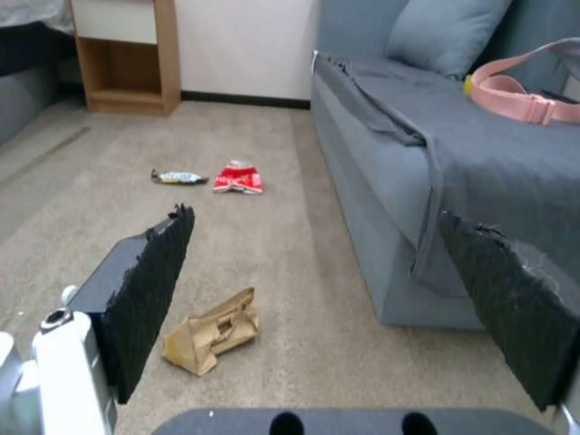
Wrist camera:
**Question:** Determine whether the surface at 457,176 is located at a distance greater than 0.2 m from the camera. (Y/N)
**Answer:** Y

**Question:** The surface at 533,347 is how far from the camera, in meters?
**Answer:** About 0.079 m from the camera.

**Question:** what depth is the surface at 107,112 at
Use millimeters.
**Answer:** Roughly 1562 mm.

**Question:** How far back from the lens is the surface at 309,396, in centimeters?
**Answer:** About 50.1 cm.

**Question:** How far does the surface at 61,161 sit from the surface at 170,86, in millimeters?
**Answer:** Around 701 mm.

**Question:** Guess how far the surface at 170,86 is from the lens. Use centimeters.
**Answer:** 163.5 cm or so.

